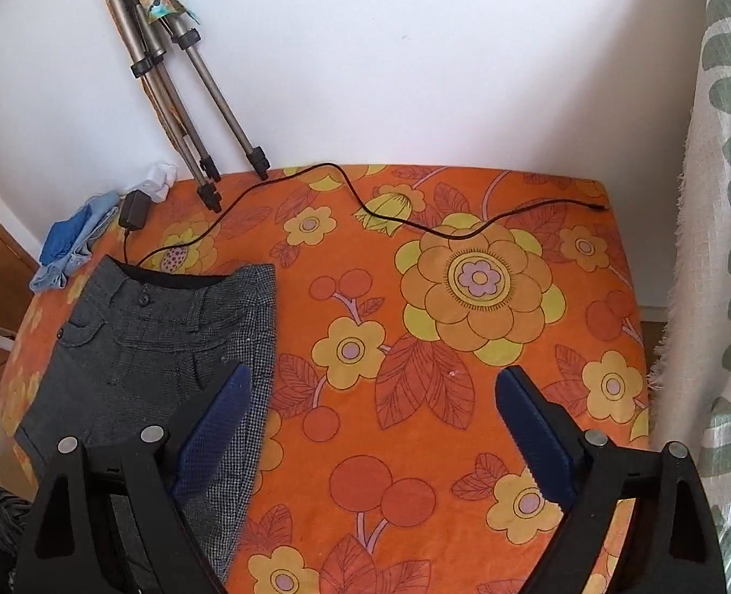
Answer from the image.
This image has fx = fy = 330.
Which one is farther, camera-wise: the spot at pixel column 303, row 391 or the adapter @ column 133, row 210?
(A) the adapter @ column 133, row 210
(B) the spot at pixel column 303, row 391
A
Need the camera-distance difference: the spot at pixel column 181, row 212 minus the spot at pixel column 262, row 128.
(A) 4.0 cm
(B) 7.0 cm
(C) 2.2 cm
B
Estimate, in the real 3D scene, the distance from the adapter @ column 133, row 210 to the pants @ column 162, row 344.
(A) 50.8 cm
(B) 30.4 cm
B
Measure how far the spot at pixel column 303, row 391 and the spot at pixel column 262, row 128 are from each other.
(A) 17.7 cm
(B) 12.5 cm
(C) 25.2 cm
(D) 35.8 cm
D
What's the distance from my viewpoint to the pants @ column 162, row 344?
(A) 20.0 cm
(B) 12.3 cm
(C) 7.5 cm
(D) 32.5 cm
D
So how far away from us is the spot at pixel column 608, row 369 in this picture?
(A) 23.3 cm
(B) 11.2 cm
A
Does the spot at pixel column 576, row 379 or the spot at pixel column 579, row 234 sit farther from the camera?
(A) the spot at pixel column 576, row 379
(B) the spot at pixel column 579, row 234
B
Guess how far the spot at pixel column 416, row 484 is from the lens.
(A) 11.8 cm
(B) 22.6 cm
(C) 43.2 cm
B
